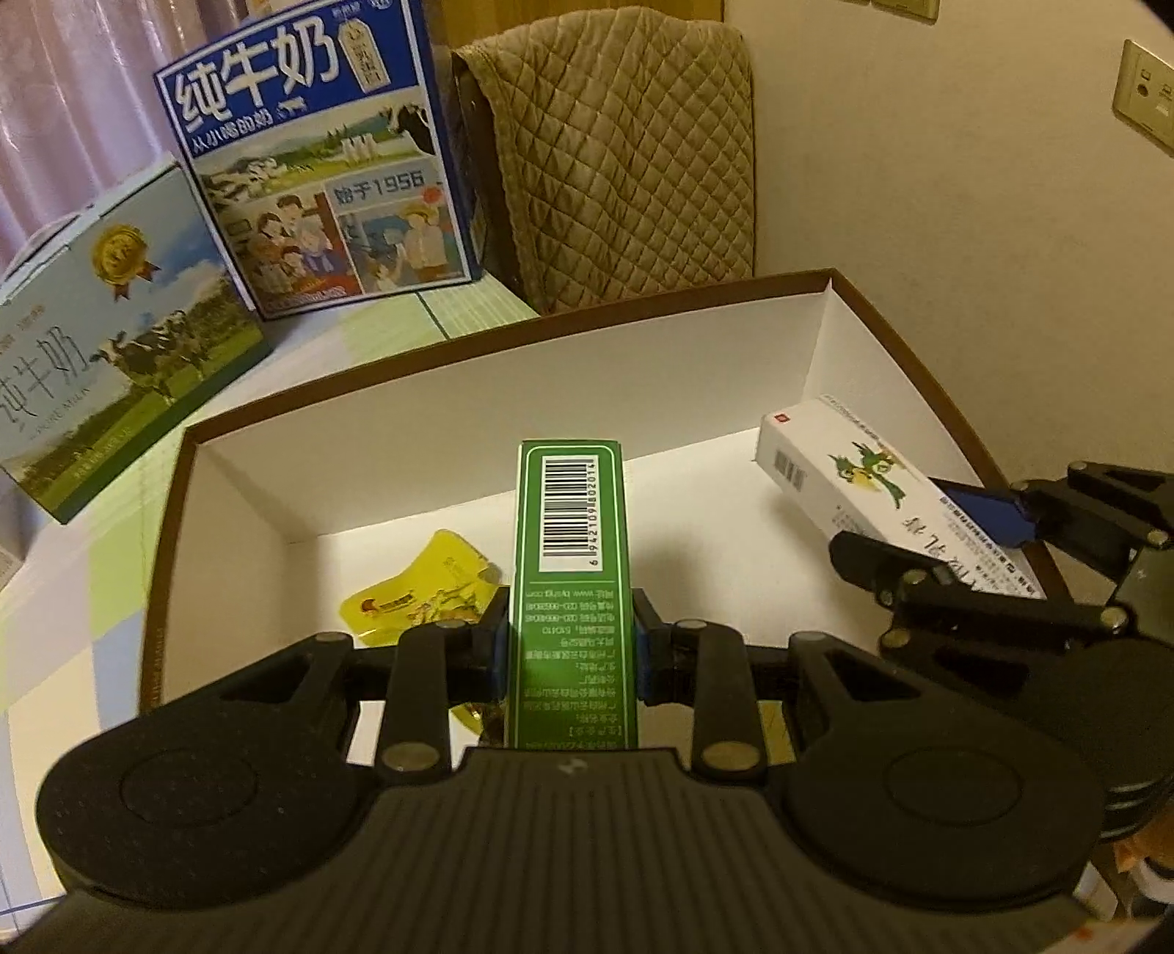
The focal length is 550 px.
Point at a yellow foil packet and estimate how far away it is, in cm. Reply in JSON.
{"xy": [450, 581], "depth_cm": 28.1}
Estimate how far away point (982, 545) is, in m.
0.147
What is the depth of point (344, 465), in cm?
27.1
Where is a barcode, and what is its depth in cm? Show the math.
Pixel: (569, 505)
Endpoints: (539, 514), (599, 514)
Size in pixels = 599 - 539 = 60 px
True size ≈ 1.5 cm
Depth = focal length · true size / size in pixels = 550 · 1.5 / 60 = 13.8 cm
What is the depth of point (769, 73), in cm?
55.9
